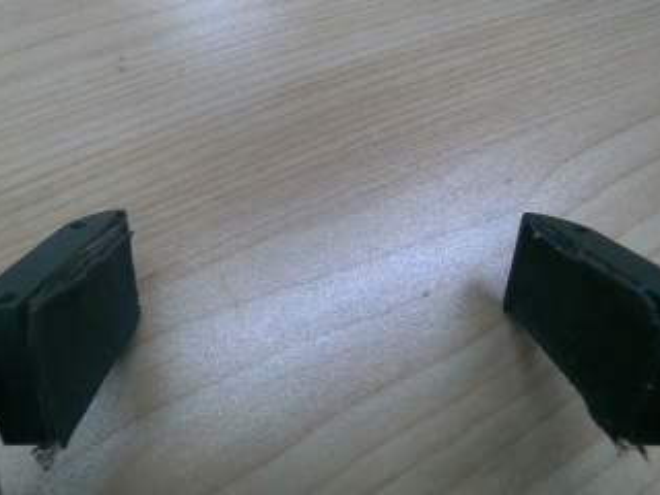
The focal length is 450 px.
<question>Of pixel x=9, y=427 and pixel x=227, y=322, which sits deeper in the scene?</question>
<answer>Pixel x=227, y=322, it's more distant.</answer>
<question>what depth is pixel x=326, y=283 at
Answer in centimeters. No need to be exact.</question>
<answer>10 centimeters or so.</answer>
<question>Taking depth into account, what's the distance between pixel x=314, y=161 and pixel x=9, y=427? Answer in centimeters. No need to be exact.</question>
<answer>About 9 centimeters, straight-line.</answer>
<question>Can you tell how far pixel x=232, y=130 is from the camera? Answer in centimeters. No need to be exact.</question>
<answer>Somewhere near 12 centimeters.</answer>
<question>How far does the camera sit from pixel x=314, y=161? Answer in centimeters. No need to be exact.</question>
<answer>Close to 12 centimeters.</answer>
